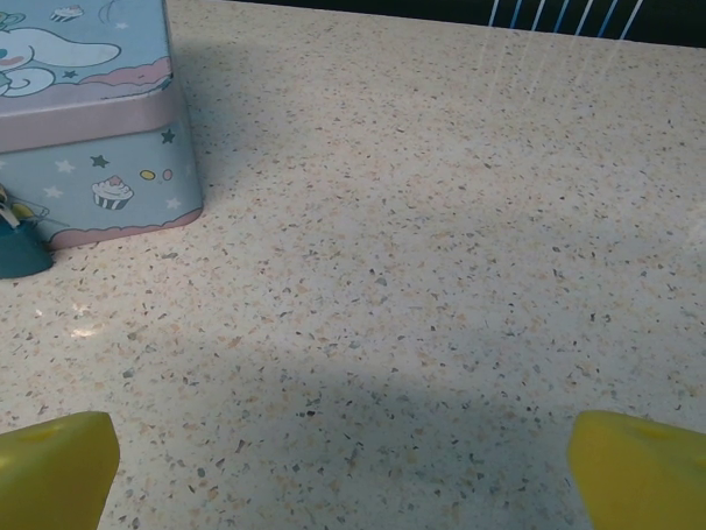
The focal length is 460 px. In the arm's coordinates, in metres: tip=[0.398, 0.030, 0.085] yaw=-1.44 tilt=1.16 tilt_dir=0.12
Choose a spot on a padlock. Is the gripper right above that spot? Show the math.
Padlock: pixel (5, 244)
Going straight down, the gripper lands at: (332, 515)
Error right in the picture ≈ -0.141 m
Error up in the picture ≈ 0.096 m
Picture right, in the arm's axes = (cos(yaw), sin(yaw)) = (cos(-1.44), sin(-1.44)) = (0.130, -0.991)
Picture up, in the arm's axes = (-sin(yaw), cos(yaw)) = (0.991, 0.130)
Move = error right * picture right + error up * picture up = -0.141 * (0.130, -0.991) + 0.096 * (0.991, 0.130) = (0.077, 0.152) m
New position = tip + move = (0.398, 0.030) + (0.077, 0.152) = (0.475, 0.182) m
Length of the move = sqrt(0.077^2 + 0.152^2) = 0.170 m
Lined up (within 0.02 m)? 0.170 >= 0.02, so no
